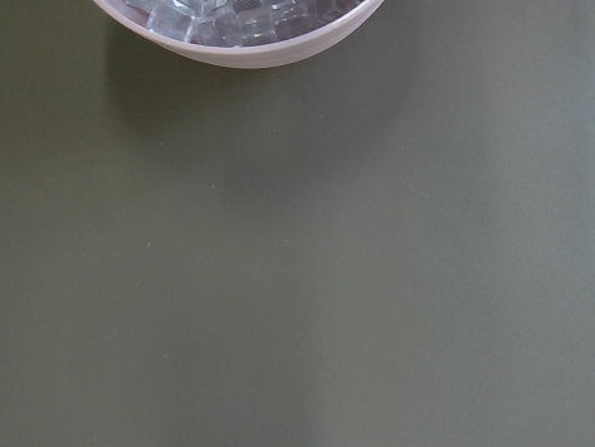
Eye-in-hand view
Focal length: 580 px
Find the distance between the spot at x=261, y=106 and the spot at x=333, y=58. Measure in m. about 0.055 metres
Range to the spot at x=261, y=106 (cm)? about 36.7 centimetres
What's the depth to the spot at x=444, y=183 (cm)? about 35.4 centimetres
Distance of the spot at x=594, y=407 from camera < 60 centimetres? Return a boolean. true
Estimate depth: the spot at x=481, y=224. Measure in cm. about 35.0 centimetres
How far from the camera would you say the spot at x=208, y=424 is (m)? about 0.352 metres
